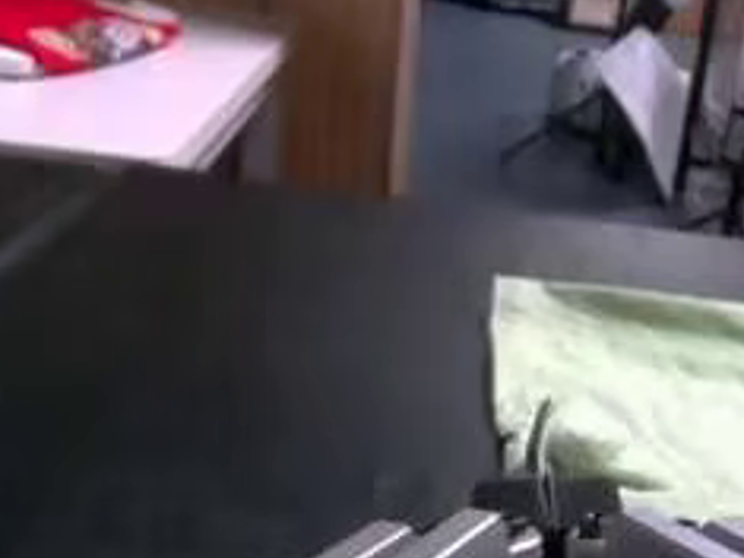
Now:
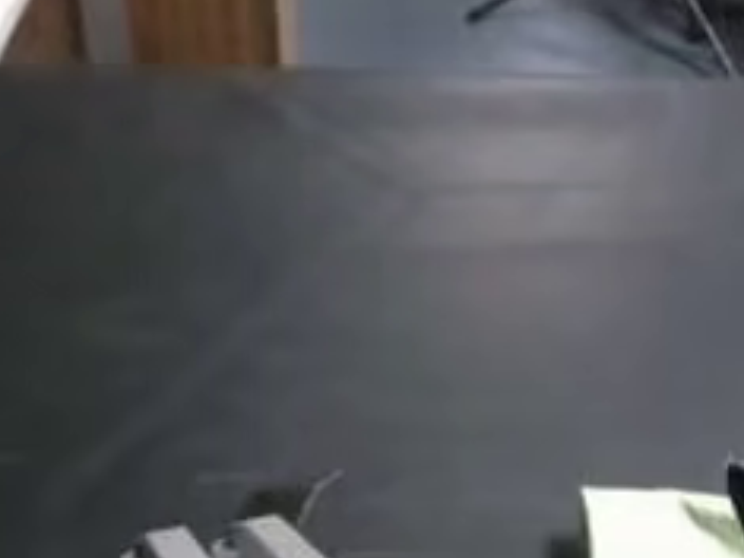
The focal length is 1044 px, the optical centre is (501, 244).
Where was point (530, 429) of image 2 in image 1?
[480, 364]
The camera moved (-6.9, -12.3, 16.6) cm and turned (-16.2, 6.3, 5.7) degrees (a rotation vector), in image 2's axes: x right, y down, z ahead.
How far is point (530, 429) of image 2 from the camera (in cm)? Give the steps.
Match in image 1: (480, 364)
Lens distortion: small
With the camera's turn undone = (480, 364) rotated by (16.2, -6.3, -5.7) degrees = (361, 74)
Disparity in y = 74 − 429 = -355 px
Pixels from centre = 74 − 244 = -170 px
Depth = (focal length × move down − pixels from centre × move ahead) / disparity = (1044 × (-12.3) − (-170) × 16.6) / (-355) = (-12841.2 − (-2822)) / (-355) = -10019.2 / (-355) = 28.2 cm
